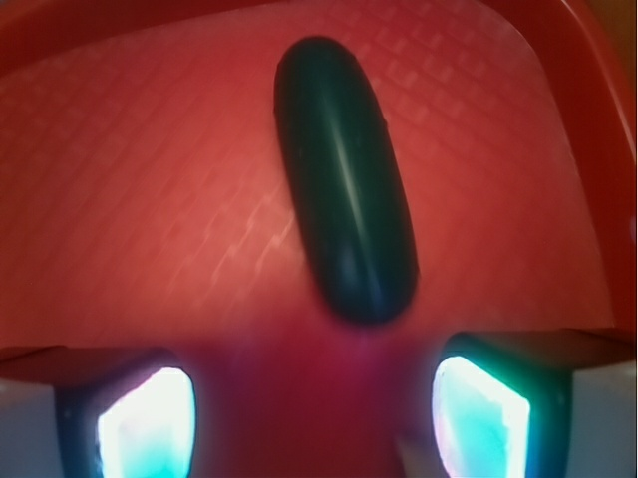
> The red tray near <121, 198> is how far from point <410, 378>, in centimeters?
10.0cm
> What's the camera's distance to point <52, 277>, in centimeters?
9.3cm
> Say the depth of point <40, 188>. (Unit: centimeters)
9.6cm
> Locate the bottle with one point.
No bottle in view
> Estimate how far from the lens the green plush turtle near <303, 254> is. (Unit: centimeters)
No green plush turtle in this image
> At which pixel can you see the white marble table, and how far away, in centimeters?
Not visible
